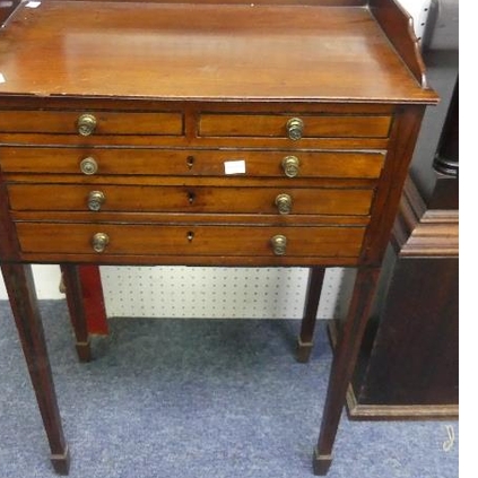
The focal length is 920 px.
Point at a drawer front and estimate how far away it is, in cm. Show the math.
Position in the image: (190, 161)
Edges: (0, 161), (380, 164)
Size in pixels = √((380 - 0)² + (164 - 161)²) = 380 px
Physical size ≈ 48.8 cm
Depth = focal length × physical size / size in pixels = 920 × 48.8 / 380 = 118.1 cm
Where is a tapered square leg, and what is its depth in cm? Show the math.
Position in the image: (35, 356)
Edges: (12, 263), (64, 471)
Size in pixels = √((64 - 12)² + (471 - 263)²) = 214 px
Physical size ≈ 31.8 cm
Depth = focal length × physical size / size in pixels = 920 × 31.8 / 214 = 136.7 cm
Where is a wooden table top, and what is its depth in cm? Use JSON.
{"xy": [194, 54], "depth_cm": 121.5}
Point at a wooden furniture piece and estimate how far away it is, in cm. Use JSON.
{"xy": [189, 133], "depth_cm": 115.3}
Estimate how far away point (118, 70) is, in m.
1.171
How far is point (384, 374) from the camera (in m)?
1.584
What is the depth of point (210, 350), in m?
1.781
